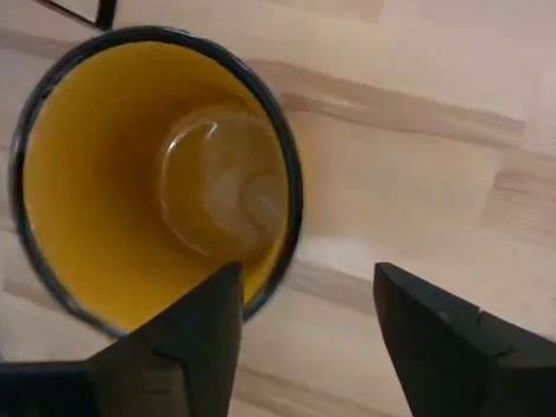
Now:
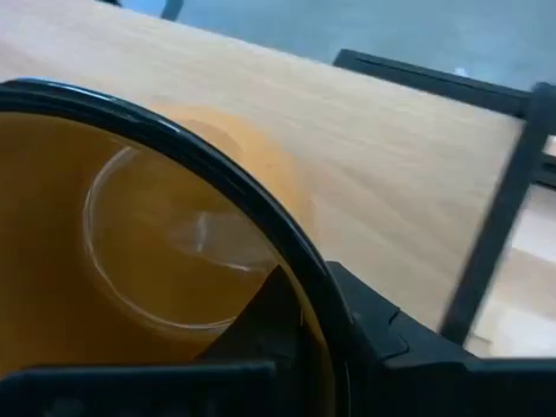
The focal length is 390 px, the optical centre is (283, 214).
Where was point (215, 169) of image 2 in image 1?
moved
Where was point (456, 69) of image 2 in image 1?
out of view
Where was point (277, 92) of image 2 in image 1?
out of view
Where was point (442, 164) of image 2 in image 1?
out of view
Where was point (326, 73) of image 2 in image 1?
out of view
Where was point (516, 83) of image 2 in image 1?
out of view
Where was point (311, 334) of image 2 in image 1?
on the gripper
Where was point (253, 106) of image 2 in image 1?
out of view
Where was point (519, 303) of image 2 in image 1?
out of view
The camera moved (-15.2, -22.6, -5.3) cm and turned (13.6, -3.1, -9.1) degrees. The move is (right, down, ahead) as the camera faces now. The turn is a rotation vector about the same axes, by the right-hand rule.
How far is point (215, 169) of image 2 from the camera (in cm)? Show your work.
Same point in image 1: it moved, so can't triangulate
Depth by eye ≈ 7.0 cm
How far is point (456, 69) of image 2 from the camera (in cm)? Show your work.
Same point in image 1: out of view, so can't triangulate
Depth by eye ≈ 113.9 cm
